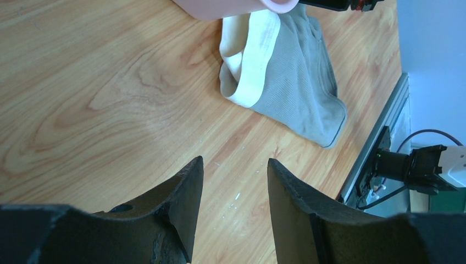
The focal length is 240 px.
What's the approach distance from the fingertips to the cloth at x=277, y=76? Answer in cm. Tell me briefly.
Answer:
Roughly 12.4 cm ahead of the tips.
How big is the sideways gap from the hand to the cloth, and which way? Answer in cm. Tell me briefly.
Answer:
4.3 cm right.
